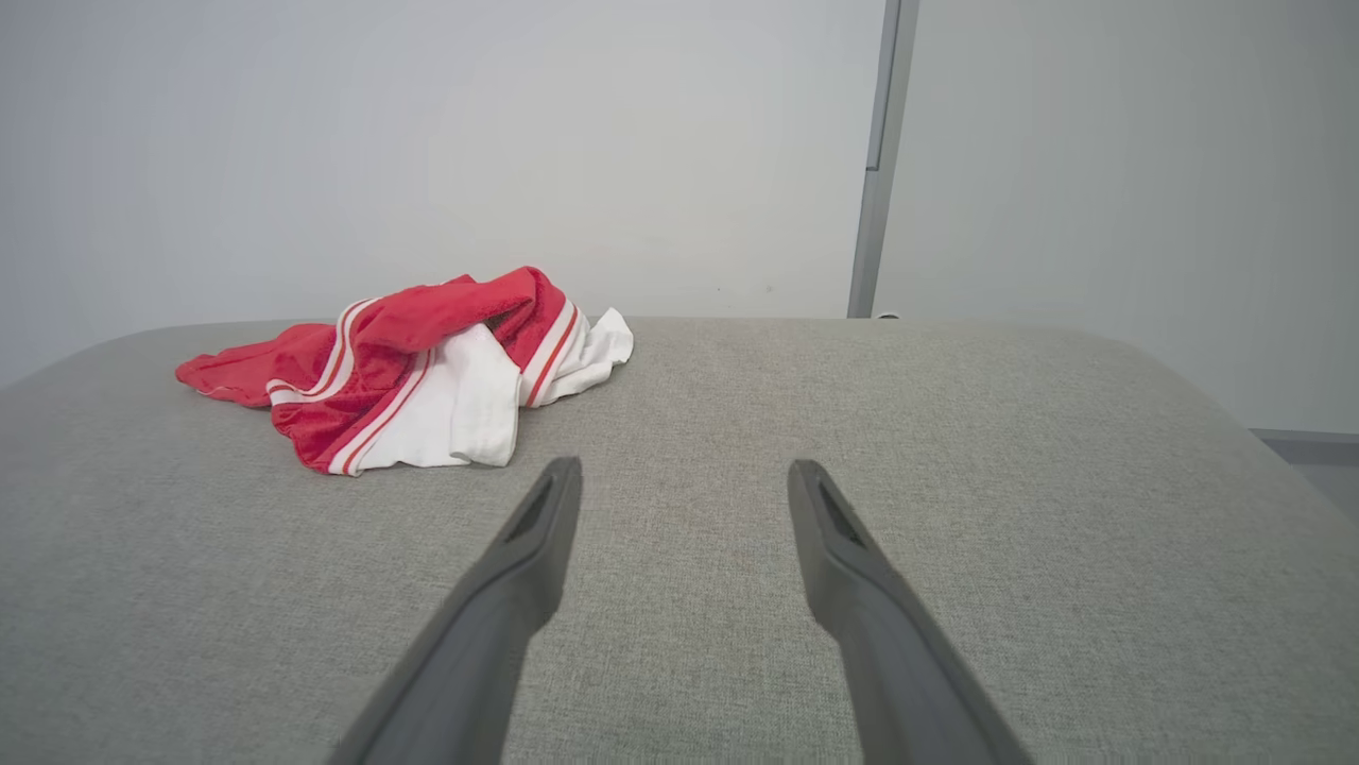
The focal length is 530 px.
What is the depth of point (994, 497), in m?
0.265
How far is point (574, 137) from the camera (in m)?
0.608
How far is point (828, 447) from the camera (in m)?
0.299
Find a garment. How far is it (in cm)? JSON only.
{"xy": [398, 386], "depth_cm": 33.9}
